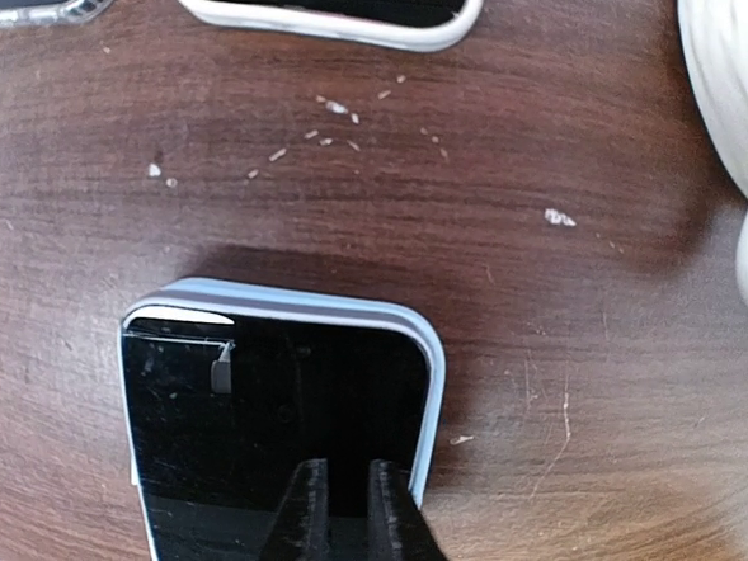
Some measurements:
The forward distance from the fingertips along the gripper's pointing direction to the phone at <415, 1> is 0.04 m.
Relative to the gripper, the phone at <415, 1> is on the right.
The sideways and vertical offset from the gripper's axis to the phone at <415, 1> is 0.01 m right and 0.10 m up.
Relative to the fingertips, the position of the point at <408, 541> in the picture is lower.
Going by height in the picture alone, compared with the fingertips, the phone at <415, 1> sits higher.
